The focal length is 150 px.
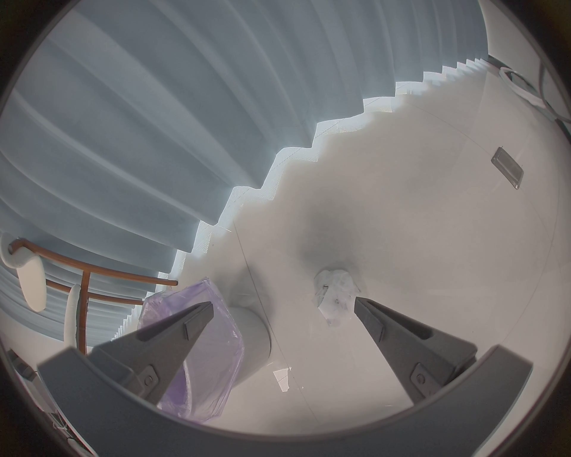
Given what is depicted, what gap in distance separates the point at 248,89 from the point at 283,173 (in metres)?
0.281

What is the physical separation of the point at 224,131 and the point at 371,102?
0.534 meters

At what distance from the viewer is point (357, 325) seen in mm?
258

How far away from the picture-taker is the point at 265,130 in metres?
0.431

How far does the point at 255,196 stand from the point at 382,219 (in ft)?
1.347

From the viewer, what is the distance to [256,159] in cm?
44.4

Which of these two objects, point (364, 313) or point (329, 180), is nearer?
point (364, 313)

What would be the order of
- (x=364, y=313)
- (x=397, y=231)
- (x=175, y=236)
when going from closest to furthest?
(x=364, y=313) → (x=397, y=231) → (x=175, y=236)

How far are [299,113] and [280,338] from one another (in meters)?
0.587

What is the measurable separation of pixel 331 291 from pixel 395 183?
0.951ft

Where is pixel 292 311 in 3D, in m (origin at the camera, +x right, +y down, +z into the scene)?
(0.019, 0.195, 0.337)

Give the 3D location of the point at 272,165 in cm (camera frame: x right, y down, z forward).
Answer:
(-4.6, -23.8, 55.5)

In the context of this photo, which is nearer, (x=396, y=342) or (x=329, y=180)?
(x=396, y=342)

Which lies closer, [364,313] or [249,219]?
[364,313]

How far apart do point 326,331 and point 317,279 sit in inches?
4.51

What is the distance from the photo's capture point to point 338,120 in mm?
469

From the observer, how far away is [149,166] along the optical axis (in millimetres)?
304

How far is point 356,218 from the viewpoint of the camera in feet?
1.112

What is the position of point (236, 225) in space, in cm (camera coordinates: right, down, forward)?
(-17.1, -1.1, 53.3)

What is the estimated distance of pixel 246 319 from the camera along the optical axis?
336 millimetres

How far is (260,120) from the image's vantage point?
0.392m

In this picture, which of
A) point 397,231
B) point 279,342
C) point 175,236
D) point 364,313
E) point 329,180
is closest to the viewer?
point 364,313

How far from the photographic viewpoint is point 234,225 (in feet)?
1.764
